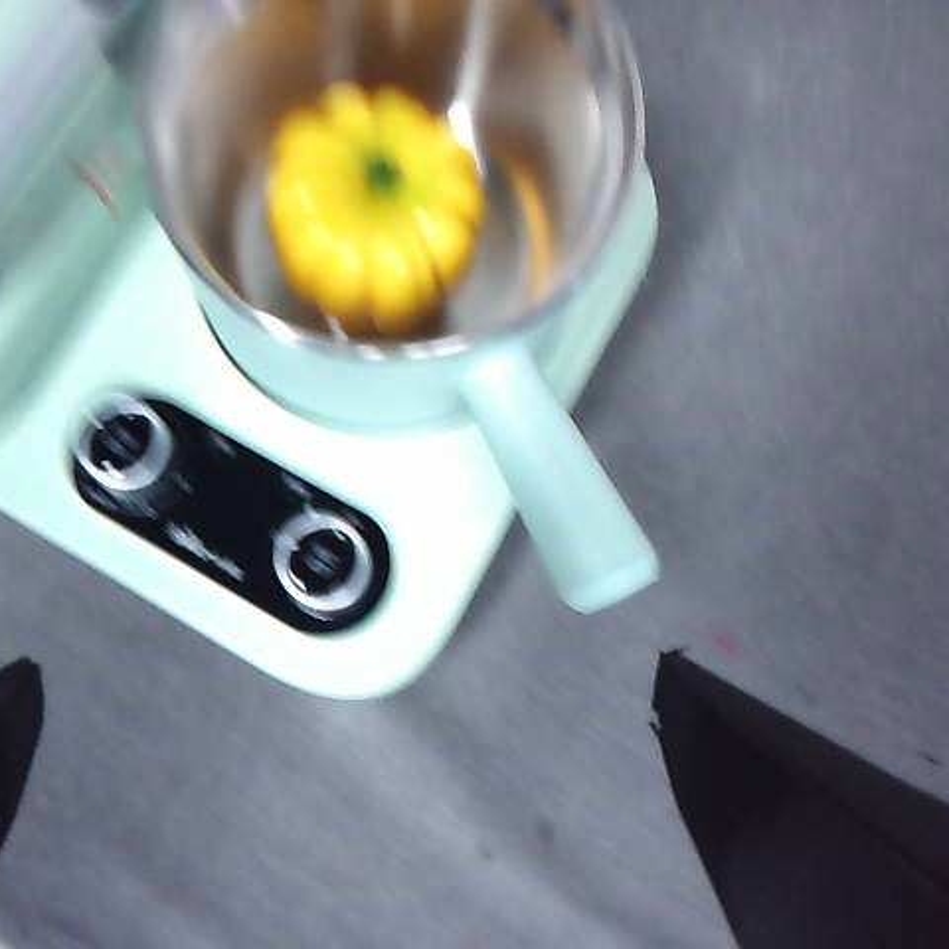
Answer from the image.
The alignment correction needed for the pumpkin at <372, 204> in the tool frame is 0.8 cm to the right and 4.7 cm up.
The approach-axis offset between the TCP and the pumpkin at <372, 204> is 21.5 cm.
